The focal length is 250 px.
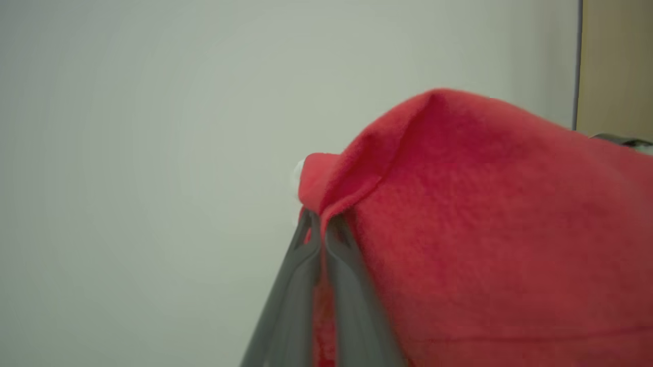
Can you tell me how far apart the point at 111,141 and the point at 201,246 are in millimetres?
215

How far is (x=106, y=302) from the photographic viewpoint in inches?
14.55

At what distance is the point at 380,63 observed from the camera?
56.9 cm

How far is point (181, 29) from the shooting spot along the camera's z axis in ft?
1.196

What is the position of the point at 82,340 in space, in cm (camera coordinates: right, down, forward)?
(-38.0, 25.3, 35.7)

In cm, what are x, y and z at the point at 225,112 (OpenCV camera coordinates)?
(-17.2, -10.9, 42.0)

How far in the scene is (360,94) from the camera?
556 millimetres

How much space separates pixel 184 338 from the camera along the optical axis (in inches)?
17.29

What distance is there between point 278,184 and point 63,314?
0.384m

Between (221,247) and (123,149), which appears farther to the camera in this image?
(221,247)

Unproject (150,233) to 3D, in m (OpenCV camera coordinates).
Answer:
(-0.282, 0.089, 0.390)

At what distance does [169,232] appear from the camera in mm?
404

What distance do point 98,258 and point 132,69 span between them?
0.933 feet

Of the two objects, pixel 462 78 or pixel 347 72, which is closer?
pixel 347 72

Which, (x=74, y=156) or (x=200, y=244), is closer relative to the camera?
(x=74, y=156)

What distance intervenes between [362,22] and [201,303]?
2.109 feet

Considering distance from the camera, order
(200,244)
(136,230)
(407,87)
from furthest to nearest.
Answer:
1. (407,87)
2. (200,244)
3. (136,230)

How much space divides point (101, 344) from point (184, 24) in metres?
0.519

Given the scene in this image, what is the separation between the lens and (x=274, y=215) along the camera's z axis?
497 mm

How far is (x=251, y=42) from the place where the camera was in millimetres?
419

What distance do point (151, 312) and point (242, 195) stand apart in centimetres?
24.3

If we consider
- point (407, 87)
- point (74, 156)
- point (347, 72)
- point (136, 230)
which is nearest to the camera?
point (74, 156)

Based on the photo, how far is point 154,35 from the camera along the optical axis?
34.9 cm
